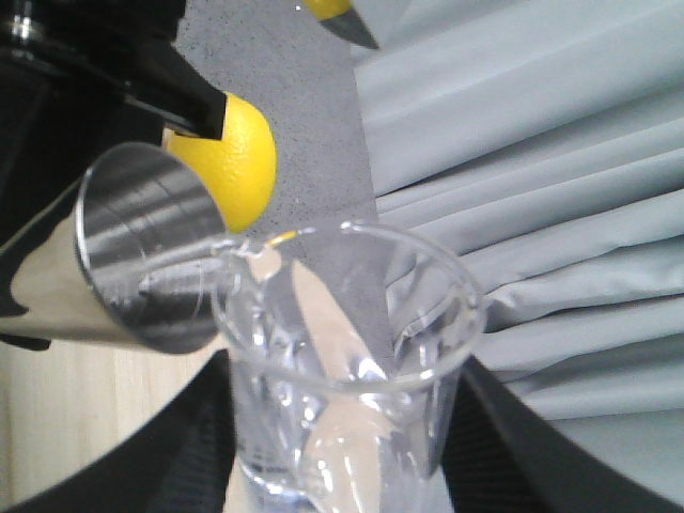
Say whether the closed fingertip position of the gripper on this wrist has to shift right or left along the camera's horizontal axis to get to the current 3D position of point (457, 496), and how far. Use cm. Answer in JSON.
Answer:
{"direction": "right", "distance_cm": 2.1}

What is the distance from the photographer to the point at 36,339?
0.426 ft

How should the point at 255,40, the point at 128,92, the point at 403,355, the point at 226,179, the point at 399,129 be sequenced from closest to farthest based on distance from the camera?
the point at 128,92, the point at 403,355, the point at 226,179, the point at 255,40, the point at 399,129

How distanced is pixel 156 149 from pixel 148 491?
0.072 meters

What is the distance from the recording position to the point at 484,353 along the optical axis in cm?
56.5

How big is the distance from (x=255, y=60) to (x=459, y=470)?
1.471 ft

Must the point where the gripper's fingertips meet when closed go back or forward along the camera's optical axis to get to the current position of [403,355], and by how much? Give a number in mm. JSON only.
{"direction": "forward", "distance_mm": 45}

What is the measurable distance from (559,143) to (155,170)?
0.572m

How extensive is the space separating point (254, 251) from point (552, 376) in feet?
1.695

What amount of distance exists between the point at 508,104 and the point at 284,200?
0.302m

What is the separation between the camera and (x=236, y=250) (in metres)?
0.112

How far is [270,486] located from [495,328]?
499mm

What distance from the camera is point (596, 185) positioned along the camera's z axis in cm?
53.5

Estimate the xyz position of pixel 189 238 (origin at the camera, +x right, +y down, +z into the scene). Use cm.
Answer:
(-3.6, -0.1, 12.0)

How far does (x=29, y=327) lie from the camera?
4.52 inches

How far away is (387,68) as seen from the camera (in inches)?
27.76

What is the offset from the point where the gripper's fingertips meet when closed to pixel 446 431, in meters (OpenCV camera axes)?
(0.020, 0.007, -0.009)

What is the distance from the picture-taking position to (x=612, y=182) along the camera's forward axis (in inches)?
20.86

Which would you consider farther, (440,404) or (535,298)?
(535,298)

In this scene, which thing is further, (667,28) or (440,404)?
(667,28)

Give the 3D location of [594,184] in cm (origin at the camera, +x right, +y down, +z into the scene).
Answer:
(25.3, -6.2, 53.6)

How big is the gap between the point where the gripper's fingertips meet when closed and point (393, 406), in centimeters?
1.4

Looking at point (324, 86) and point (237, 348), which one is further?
point (324, 86)

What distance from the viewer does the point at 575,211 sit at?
21.91 inches

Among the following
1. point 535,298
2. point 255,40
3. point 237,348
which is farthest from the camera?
point 535,298

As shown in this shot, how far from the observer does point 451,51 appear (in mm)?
671

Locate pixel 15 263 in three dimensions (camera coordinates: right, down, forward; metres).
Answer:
(-0.068, 0.004, 0.109)
